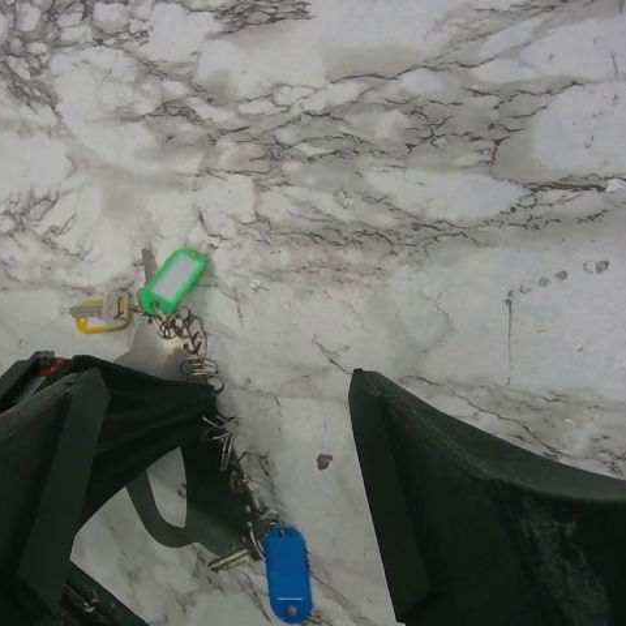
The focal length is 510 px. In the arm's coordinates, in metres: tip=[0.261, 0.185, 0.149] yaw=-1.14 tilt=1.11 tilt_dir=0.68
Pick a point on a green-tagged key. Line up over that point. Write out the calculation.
Green-tagged key: at (174, 281)
Spot straight below the gripper: (349, 392)
Error right in the picture ≈ -0.096 m
Error up in the picture ≈ 0.067 m
Picture right, in the arm's axes = (cos(yaw), sin(yaw)) = (cos(-1.14), sin(-1.14)) = (0.418, -0.909)
Picture up, in the arm's axes = (-sin(yaw), cos(yaw)) = (0.909, 0.418)
Move = error right × picture right + error up × picture up = -0.096 × (0.418, -0.909) + 0.067 × (0.909, 0.418) = (0.021, 0.115) m
Goal = tip + move = (0.261, 0.185) + (0.021, 0.115) = (0.282, 0.300) m
Length of the move = √(0.021² + 0.115²) = 0.117 m
Lined up already (within 0.02 m)? 0.117 ≥ 0.02, so no
